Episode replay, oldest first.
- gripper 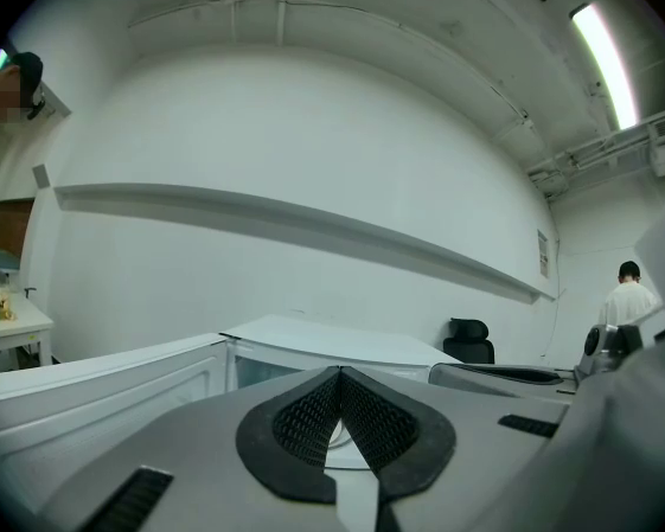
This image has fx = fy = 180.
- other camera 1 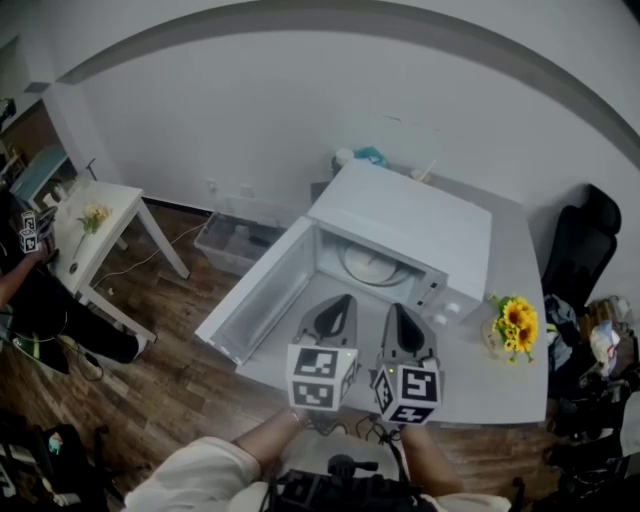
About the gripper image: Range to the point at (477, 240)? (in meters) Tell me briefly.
The depth of the point at (477, 240) is 1.044m.
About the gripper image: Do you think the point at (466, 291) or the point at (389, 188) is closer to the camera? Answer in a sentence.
Checking the point at (466, 291) against the point at (389, 188), the one with less depth is the point at (389, 188).
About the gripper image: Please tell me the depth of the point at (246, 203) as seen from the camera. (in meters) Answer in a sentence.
Seen from the camera, the point at (246, 203) lies at a depth of 0.845m.
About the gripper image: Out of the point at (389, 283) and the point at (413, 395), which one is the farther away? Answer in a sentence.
Of the point at (389, 283) and the point at (413, 395), the more distant from the viewpoint is the point at (389, 283).
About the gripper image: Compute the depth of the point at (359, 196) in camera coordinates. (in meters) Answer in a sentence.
The distance from the camera to the point at (359, 196) is 0.881m.
